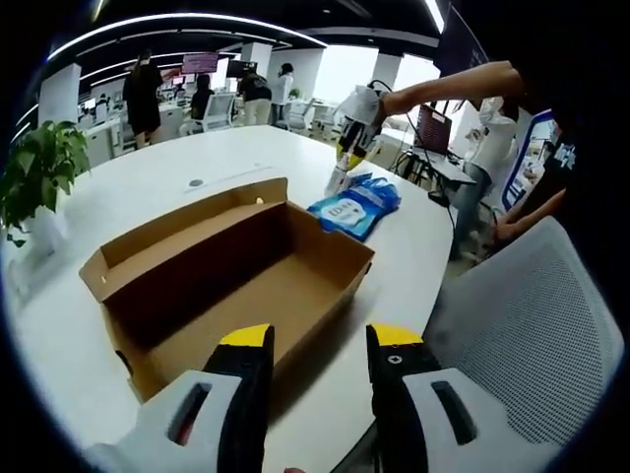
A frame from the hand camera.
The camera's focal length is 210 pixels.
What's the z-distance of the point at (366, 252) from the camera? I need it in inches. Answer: 10.2 inches
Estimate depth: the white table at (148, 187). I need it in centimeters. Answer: 41.2 centimeters
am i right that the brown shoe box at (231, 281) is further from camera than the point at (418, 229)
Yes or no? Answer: no
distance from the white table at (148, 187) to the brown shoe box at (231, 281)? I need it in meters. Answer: 0.425 meters
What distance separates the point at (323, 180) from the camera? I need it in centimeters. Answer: 61.1 centimeters
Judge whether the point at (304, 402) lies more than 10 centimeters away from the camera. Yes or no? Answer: yes
